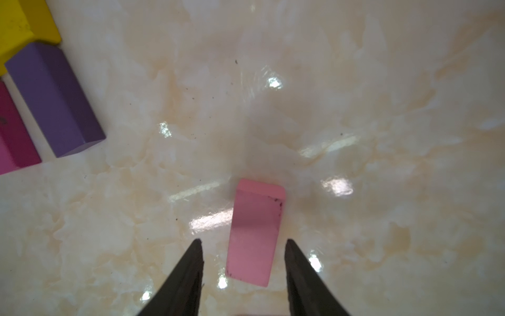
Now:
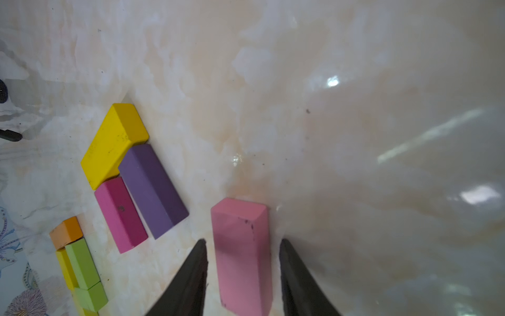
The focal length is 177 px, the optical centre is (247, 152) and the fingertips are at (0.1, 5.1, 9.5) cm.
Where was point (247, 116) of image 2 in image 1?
[186, 52]
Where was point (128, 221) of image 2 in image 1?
[11, 138]
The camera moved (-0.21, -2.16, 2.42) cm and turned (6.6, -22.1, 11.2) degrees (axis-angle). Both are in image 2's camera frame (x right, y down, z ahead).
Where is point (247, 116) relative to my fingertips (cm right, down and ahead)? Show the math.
Same point in image 1: (186, 52)
Lens distortion: small, but non-square pixels can throw off triangulation
Depth by eye ≈ 9.8 cm
Right of the camera = (x - centre x) × depth / focal length = (247 - 247) × 9.8 / 177 = 0.0 cm
Down from the camera = (y - centre y) × depth / focal length = (116 - 152) × 9.8 / 177 = -2.0 cm
From the fingertips = (right, down, depth) - fingertips = (0.0, -2.0, 9.8) - (0.1, 5.1, 9.5) = (-0.1, -7.1, 0.3) cm
Between the fingers? no
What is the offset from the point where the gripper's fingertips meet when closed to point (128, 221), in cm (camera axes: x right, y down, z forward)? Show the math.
Same point in image 1: (11, 138)
Lens distortion: small, but non-square pixels can throw off triangulation
Depth by eye ≈ 15.8 cm
Right of the camera ≈ -10.7 cm
Down from the camera ≈ 5.8 cm
From the fingertips = (right, down, depth) - fingertips = (-10.7, 5.8, 15.8) - (0.1, 5.1, 9.5) = (-10.8, 0.7, 6.3) cm
Between the fingers? no
